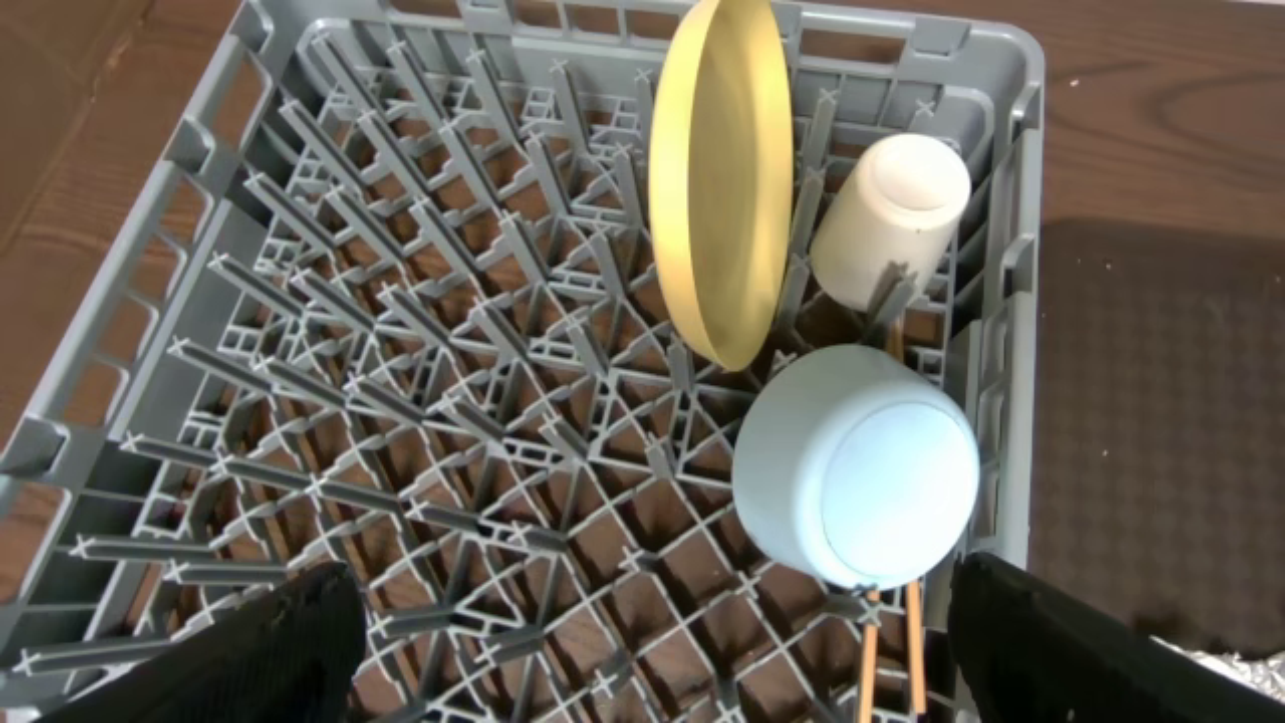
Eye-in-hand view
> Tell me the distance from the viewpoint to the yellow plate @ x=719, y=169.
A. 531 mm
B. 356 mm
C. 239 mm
B
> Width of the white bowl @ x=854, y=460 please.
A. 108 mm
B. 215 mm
A
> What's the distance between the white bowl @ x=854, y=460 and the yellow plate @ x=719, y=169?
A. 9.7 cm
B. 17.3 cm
B
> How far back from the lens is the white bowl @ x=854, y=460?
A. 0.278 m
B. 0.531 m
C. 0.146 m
A
